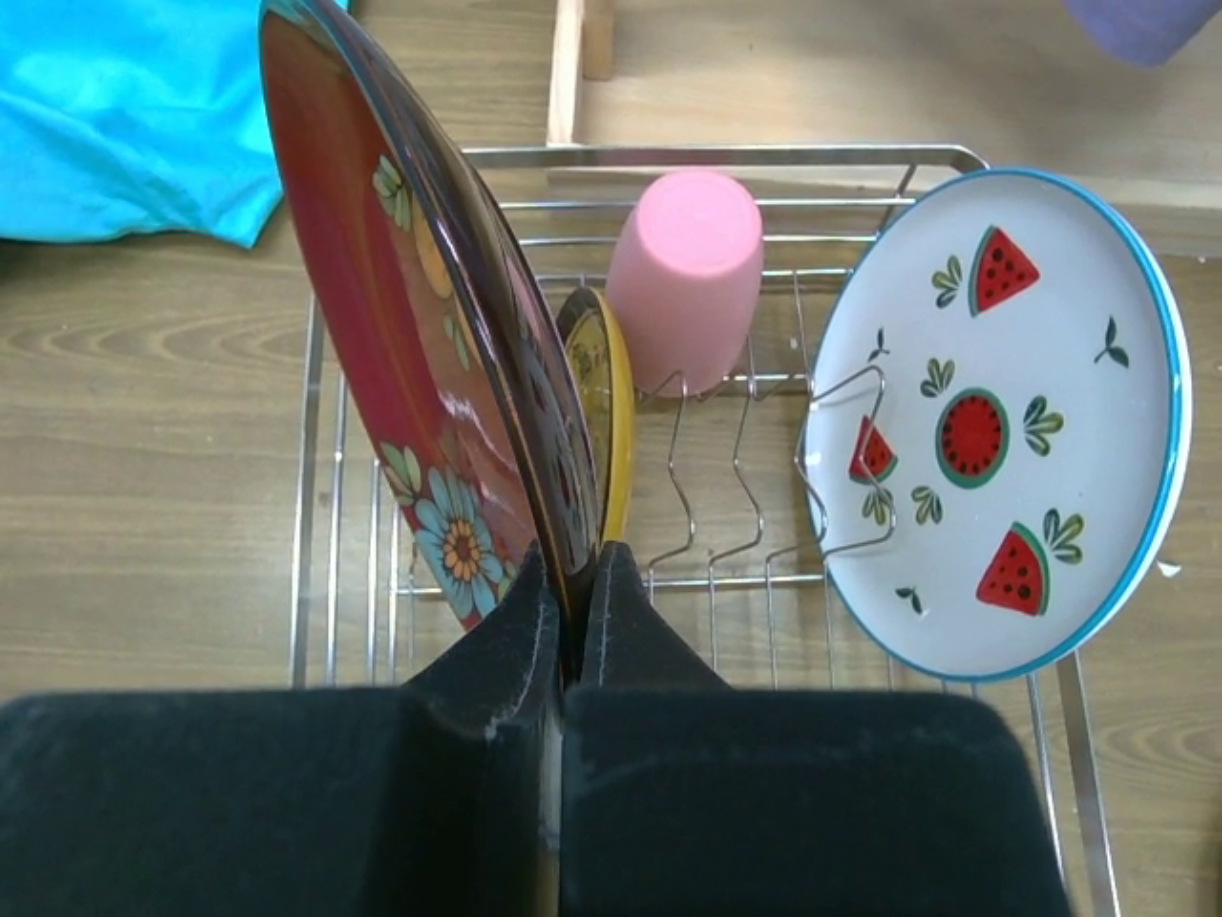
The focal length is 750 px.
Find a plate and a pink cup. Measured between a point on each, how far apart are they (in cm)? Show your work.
Plate: at (1012, 314), depth: about 28.3 cm
Pink cup: at (684, 272), depth: about 30.2 cm
Offset across the image: about 12.5 cm
Depth offset = 30.2 - 28.3 = 1.9 cm
Distance = sqrt(offset across the image^2 + depth offset^2) = sqrt(12.5^2 + 1.9^2) = 12.6 cm
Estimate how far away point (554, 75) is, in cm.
41.5
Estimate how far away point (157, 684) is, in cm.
38.8
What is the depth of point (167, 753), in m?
0.033
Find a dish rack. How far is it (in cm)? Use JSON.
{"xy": [718, 526], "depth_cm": 41.4}
